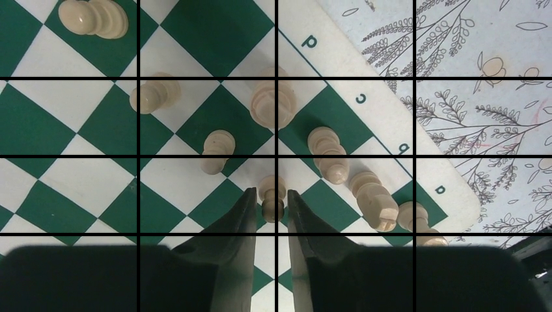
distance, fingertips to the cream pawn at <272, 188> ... 0.4cm
